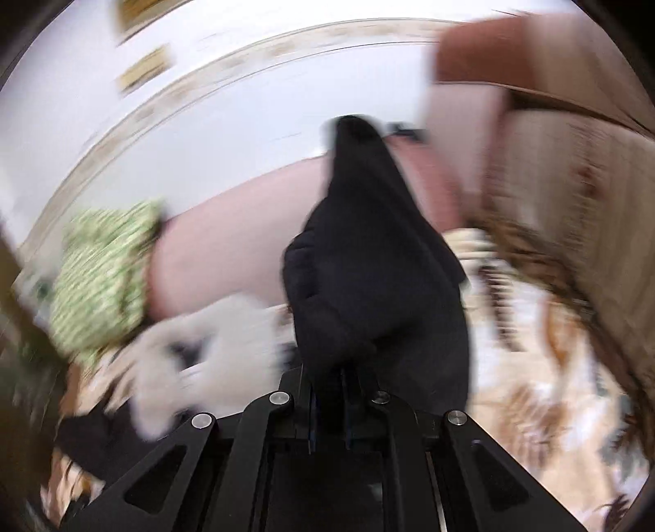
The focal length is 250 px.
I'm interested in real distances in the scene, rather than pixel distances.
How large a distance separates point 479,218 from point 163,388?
2.410 feet

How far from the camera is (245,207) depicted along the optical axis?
518 mm

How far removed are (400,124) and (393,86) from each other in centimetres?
12.5

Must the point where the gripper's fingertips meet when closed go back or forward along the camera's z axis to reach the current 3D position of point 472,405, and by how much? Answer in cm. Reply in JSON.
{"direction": "forward", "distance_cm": 11.1}

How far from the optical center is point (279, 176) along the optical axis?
57.7 cm

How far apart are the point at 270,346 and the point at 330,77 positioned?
26.94 inches

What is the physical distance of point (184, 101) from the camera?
0.49 metres

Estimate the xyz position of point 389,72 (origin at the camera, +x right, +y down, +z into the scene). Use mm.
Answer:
(189, -606, 522)

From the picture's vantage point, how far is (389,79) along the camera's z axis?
1.761ft

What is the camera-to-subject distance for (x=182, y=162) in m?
0.59

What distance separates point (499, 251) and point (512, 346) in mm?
222

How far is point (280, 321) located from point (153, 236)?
0.47 m

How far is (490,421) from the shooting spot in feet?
0.71

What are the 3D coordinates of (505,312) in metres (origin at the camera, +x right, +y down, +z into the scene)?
(0.299, 0.051, 0.334)

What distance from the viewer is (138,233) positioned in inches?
20.32

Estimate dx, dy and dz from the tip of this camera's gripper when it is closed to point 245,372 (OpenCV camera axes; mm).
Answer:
(-111, 91, 197)

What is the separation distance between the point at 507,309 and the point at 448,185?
30.7 cm

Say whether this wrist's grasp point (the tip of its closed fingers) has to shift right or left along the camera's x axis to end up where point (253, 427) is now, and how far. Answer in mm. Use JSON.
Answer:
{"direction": "left", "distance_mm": 21}

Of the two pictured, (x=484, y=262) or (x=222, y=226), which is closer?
(x=484, y=262)

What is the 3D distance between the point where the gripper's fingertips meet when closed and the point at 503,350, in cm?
31.3

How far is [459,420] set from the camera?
0.195 ft

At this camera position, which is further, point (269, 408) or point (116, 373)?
point (116, 373)

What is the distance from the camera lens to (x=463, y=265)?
17.26 inches

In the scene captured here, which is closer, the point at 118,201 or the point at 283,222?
the point at 283,222

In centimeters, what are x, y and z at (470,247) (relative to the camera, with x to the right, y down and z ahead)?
(30.6, -7.0, 45.7)

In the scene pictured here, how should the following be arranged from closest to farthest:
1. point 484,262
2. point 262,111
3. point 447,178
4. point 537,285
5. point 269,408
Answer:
point 269,408
point 537,285
point 484,262
point 447,178
point 262,111

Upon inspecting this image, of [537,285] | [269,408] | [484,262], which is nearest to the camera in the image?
[269,408]
